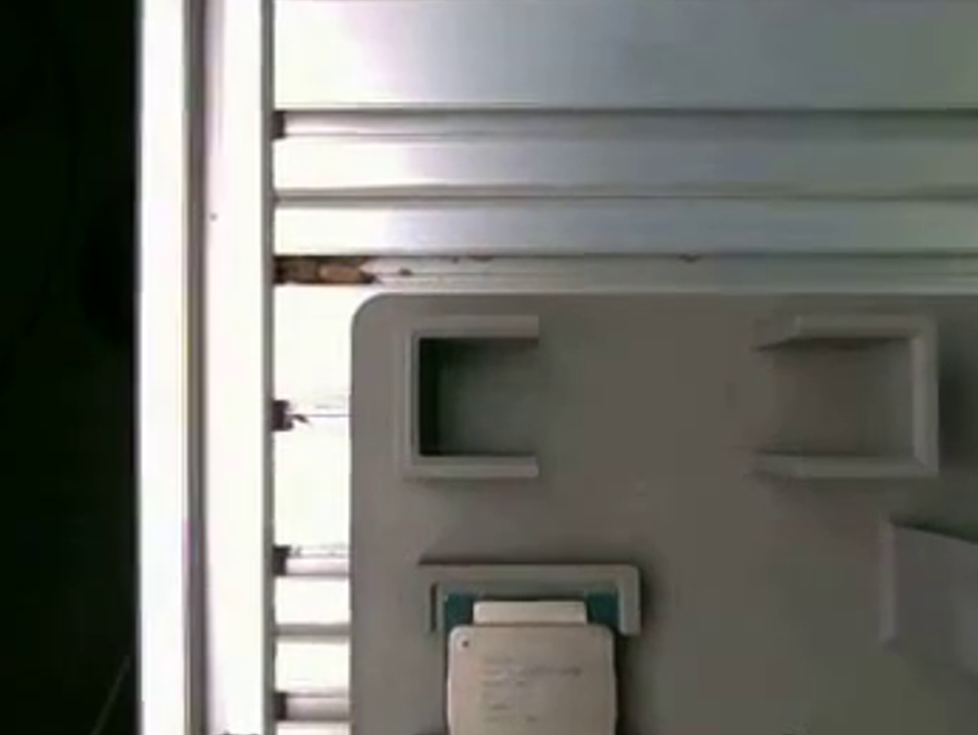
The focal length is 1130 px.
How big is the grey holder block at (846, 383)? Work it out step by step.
Real size ≈ 3.8 cm
Edges: (846, 316), (846, 478)
Size in the image = 478 − 316 = 162 px
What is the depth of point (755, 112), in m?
0.308
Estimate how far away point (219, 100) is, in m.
0.311
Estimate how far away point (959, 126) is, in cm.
30.7
